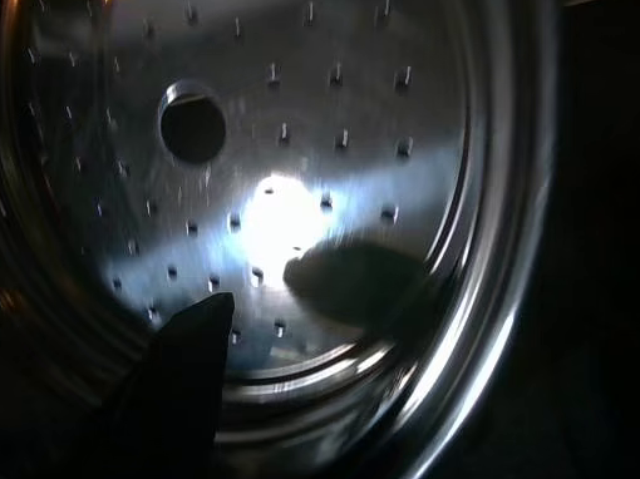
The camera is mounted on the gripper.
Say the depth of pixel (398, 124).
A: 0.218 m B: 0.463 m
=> A
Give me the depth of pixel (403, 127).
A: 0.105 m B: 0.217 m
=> B
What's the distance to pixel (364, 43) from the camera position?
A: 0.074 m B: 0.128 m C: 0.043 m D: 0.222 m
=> D
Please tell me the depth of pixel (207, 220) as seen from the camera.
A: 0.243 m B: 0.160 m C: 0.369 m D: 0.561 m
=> A
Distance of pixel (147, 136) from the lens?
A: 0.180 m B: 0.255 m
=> B
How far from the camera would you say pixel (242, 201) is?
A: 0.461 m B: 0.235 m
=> B
